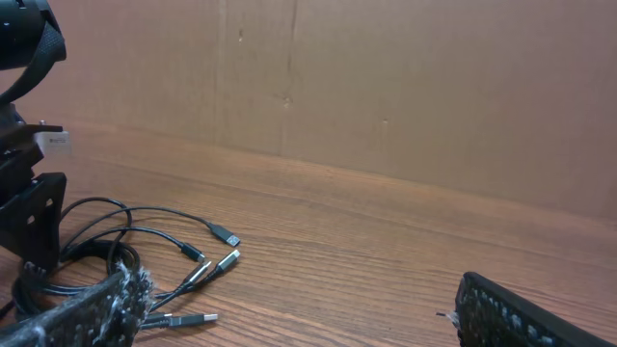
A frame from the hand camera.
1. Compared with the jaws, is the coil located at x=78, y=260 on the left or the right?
Left, that's it.
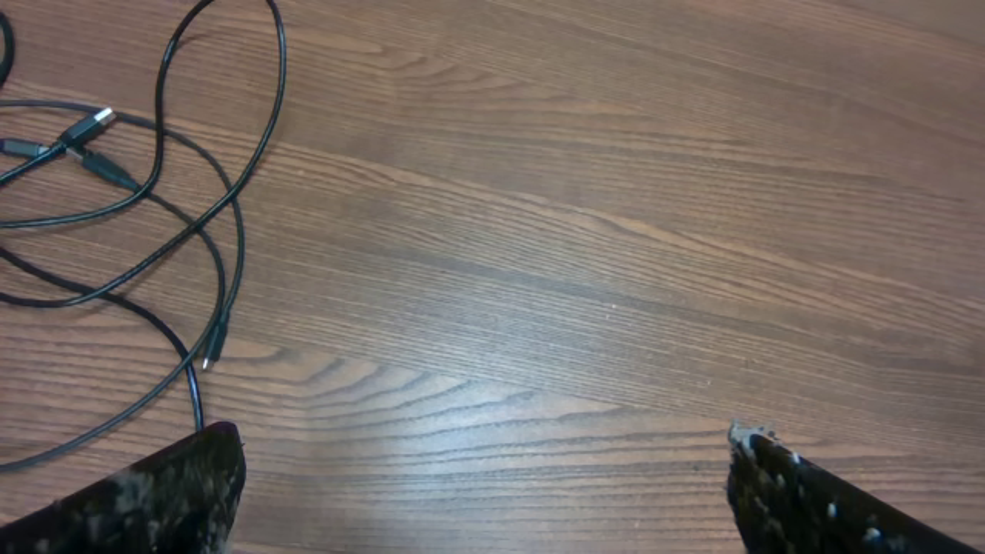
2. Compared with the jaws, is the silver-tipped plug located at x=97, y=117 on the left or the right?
Left, that's it.
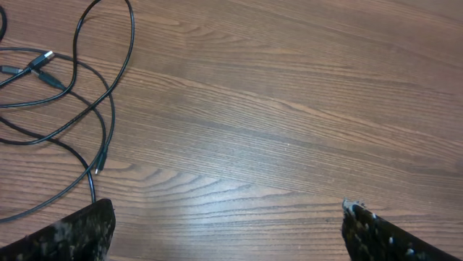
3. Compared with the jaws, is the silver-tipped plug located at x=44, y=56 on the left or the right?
Left, that's it.
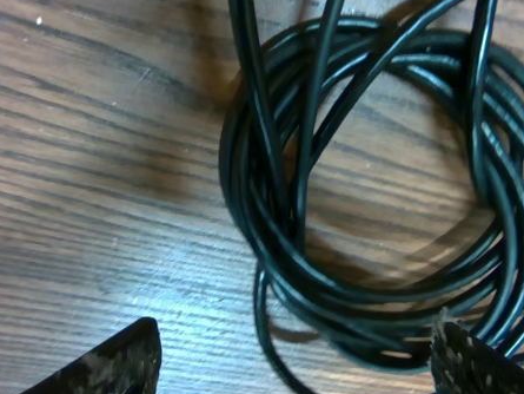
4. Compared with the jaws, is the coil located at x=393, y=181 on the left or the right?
Right, that's it.
